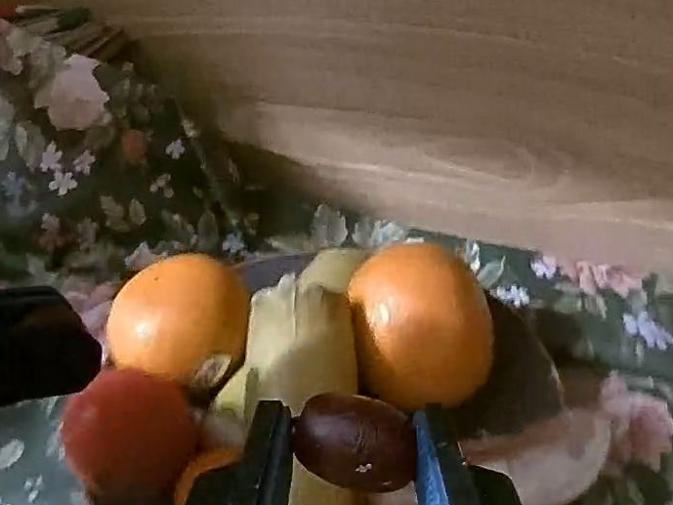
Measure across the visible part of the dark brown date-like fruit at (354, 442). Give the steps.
Real span: about 1.9 cm
Edges: (351, 490), (358, 396)
Span in the image = sqrt((358 - 351)^2 + (490 - 396)^2) = 94 px
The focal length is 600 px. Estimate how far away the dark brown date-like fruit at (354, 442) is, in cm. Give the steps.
Depth = focal length * real span / span in the image = 600 * 1.9 / 94 = 12.1 cm
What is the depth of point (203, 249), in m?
0.360
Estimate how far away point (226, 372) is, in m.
0.227
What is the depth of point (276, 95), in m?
0.349
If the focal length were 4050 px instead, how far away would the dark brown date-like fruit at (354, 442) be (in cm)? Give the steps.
Depth = focal length * real span / span in the image = 4050 * 1.9 / 94 = 81.9 cm
